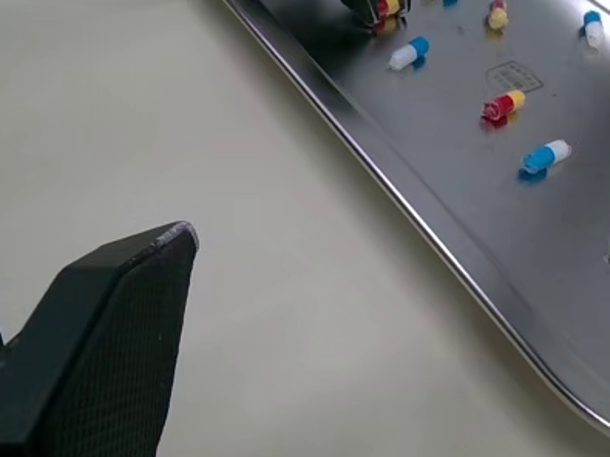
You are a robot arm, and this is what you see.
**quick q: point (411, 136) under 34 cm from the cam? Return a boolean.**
true

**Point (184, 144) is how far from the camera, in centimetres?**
That's 21.8 cm.

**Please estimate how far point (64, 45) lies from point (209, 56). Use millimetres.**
Close to 60 mm.

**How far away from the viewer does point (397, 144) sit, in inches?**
8.8 in, roughly.

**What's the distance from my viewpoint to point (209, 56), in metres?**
It's 0.249 m away.

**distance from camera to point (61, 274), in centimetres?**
Approximately 7.6 cm.

